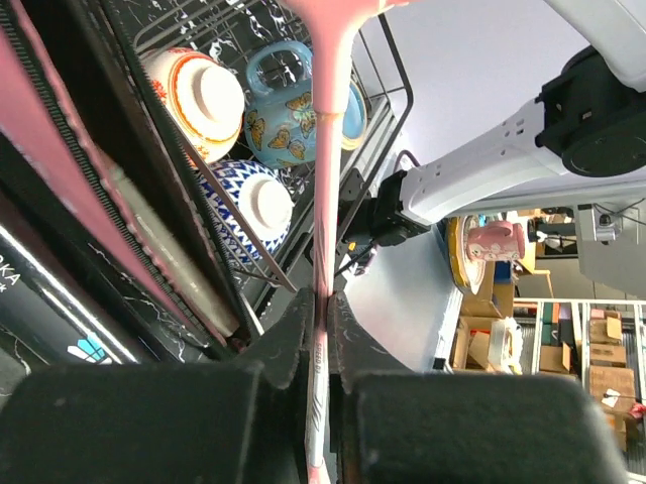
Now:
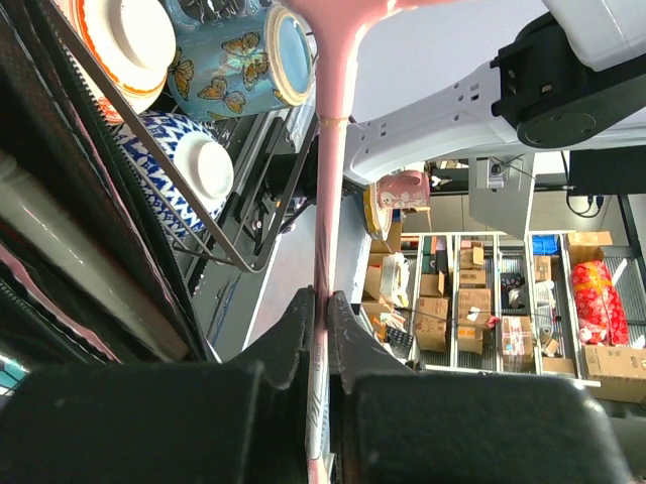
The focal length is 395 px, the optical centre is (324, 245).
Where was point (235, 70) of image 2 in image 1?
[298, 123]
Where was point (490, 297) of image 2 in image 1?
[633, 380]
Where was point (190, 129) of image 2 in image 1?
[256, 171]
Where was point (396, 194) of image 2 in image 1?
[485, 245]
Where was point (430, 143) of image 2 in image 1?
[483, 180]
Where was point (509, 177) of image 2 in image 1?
[623, 229]
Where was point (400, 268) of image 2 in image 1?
[511, 335]
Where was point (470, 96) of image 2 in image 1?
[516, 131]
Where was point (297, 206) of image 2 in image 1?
[371, 250]
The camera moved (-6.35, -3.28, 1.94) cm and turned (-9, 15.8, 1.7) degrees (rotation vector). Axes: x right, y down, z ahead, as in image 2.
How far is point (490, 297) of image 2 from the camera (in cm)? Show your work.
In image 1: (633, 380)
Lens distortion: small
With the camera's turn undone = (633, 380) rotated by (9, -15.8, -1.7) degrees = (481, 293)
Parallax in x = 481 - 490 = -9 px, too small to triangulate
Depth by eye ≈ 401.2 cm
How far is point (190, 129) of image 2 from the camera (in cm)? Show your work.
In image 1: (256, 171)
Lens distortion: small
With the camera's turn undone = (256, 171) rotated by (9, -15.8, -1.7) degrees = (125, 97)
Parallax in x = 125 - 190 = -65 px
Pixels from centre = 125 - 324 = -199 px
Depth = (focal length · move right - pixels from centre · move ahead) / parallax = (395 · (-6.35) - (-199) · 1.94) / (-65) = (-2508.25 - (-386.06)) / (-65) = -2122.19 / (-65) = 32.6 cm
